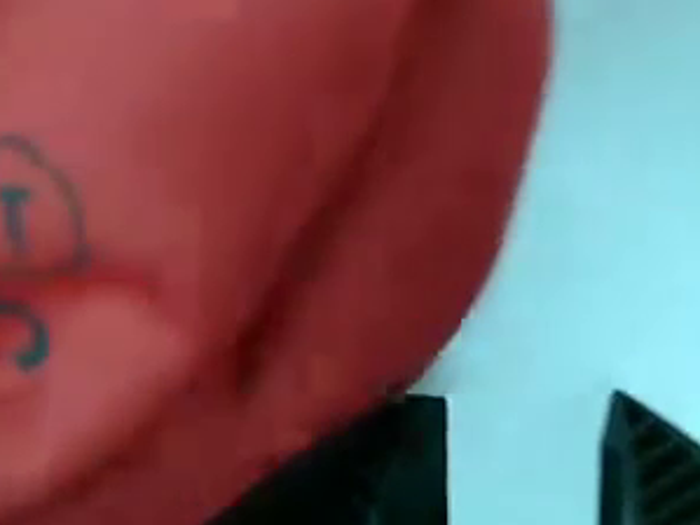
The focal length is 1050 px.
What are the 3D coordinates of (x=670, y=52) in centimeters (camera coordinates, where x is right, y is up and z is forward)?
(4.0, 2.6, 12.8)

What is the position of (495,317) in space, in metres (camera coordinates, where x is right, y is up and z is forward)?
(0.020, -0.008, 0.148)

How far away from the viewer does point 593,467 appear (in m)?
0.17

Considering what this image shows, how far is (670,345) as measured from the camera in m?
0.15

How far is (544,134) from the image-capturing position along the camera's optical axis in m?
0.13

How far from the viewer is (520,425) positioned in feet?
0.53

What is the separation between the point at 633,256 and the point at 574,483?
0.04 m

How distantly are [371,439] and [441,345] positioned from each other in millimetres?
20

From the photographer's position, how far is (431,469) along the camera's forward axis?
0.13m

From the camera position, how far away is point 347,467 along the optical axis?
12.0 cm

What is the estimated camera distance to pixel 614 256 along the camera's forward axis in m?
0.14

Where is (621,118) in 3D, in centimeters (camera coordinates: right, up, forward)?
(3.5, 1.9, 13.3)

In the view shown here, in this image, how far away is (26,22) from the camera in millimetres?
114

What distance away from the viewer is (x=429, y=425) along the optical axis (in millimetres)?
129
